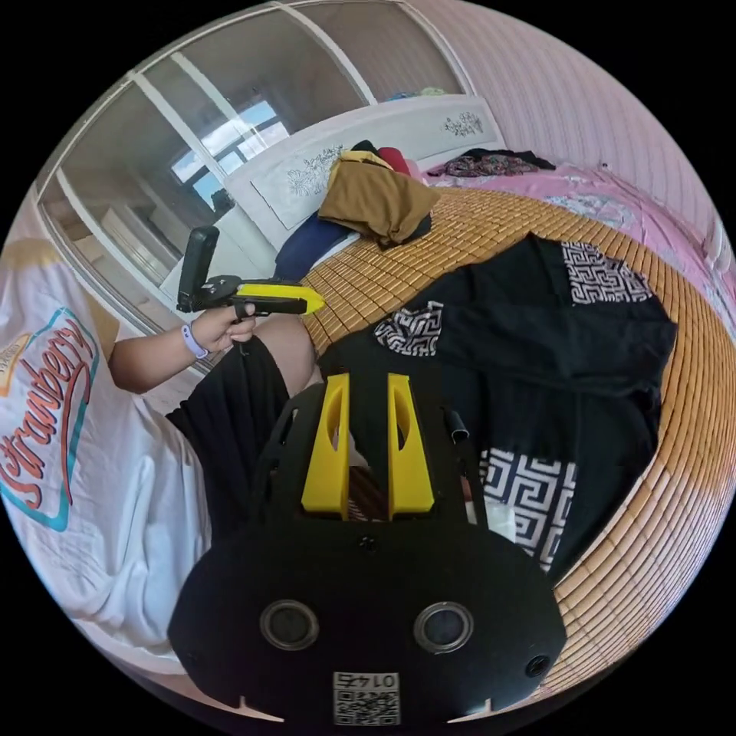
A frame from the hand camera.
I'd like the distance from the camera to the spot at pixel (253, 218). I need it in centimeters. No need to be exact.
Estimated at 75 centimeters.
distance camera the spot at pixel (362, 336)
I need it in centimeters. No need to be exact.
The spot at pixel (362, 336) sits about 37 centimeters away.
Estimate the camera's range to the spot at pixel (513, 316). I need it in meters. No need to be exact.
That's 0.26 meters.
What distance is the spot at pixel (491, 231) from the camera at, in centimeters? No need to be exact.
It's roughly 39 centimeters from the lens.
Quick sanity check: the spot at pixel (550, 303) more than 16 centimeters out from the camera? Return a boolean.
True
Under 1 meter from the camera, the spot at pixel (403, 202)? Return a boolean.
True
